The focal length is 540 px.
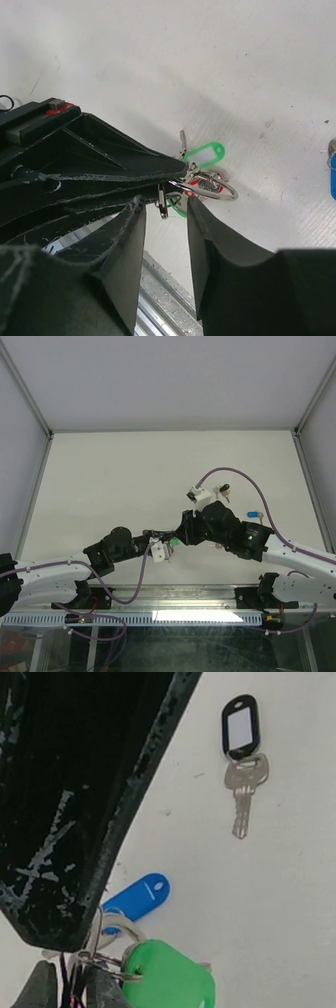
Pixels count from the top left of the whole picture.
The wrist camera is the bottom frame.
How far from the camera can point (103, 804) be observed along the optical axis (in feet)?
0.314

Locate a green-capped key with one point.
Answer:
(172, 989)

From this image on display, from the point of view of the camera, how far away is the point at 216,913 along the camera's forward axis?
290 mm

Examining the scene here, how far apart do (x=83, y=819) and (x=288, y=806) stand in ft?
0.731

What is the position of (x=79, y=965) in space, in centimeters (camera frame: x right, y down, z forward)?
(-2.2, 3.1, 13.1)

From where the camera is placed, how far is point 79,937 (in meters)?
0.109

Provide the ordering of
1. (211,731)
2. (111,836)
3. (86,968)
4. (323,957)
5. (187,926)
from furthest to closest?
(211,731)
(187,926)
(323,957)
(86,968)
(111,836)

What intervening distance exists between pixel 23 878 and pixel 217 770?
25.1 cm

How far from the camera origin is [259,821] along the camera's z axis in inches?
12.11

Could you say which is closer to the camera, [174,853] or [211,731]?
[174,853]

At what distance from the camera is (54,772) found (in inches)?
3.59

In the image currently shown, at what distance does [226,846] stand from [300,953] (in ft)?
0.247

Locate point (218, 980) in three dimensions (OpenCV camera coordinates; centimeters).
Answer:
(2.5, 7.0, 27.0)

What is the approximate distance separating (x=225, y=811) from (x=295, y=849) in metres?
0.050

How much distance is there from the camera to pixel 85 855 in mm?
100

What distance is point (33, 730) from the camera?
0.286 ft

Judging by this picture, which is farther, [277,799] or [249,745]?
[249,745]

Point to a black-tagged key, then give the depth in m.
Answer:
(240, 727), 0.344 m

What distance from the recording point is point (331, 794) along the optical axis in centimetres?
29.7
